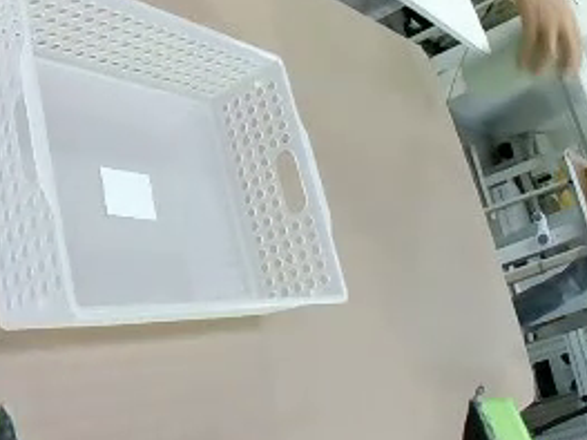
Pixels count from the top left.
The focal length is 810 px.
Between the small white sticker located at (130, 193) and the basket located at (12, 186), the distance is 14.9 cm.
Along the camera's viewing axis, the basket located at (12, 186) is 42.2 cm out.
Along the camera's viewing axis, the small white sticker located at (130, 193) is 56.5 cm out.
